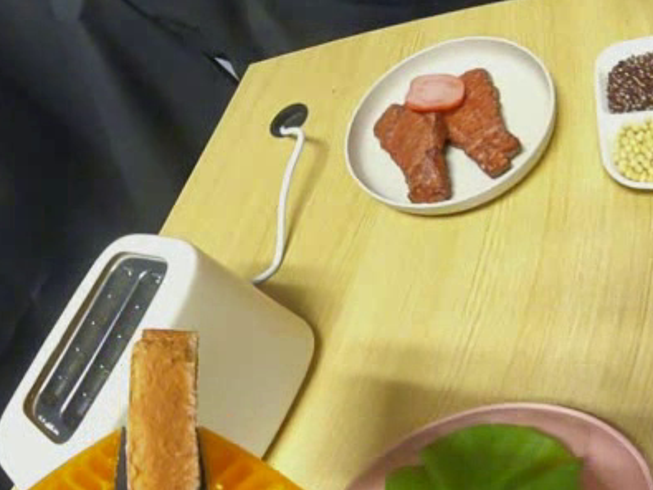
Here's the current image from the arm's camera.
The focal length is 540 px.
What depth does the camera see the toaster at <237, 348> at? From where the picture was taken, the toaster at <237, 348> is about 34.9 centimeters away.
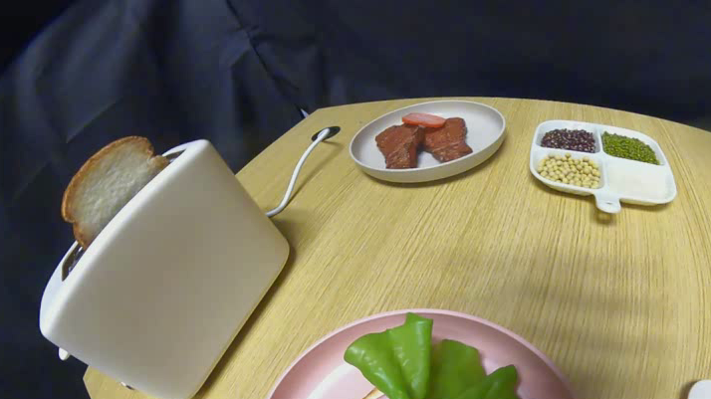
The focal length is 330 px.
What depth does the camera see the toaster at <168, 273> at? From where the picture was taken, the toaster at <168, 273> is about 21.9 centimeters away.
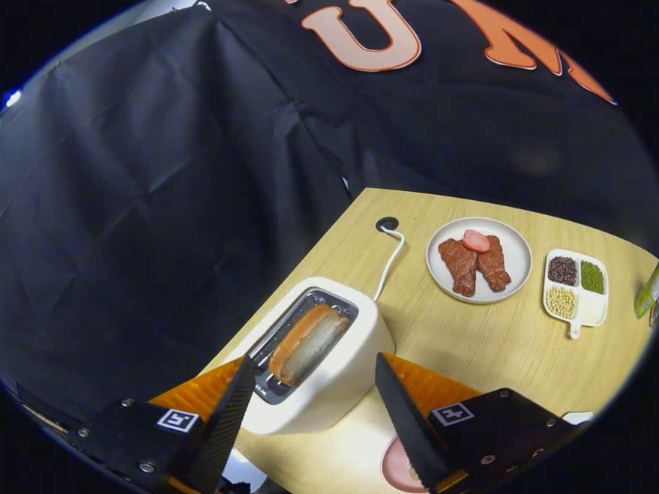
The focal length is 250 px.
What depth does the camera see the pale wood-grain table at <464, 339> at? From where the picture was taken, the pale wood-grain table at <464, 339> is about 31.4 centimeters away.
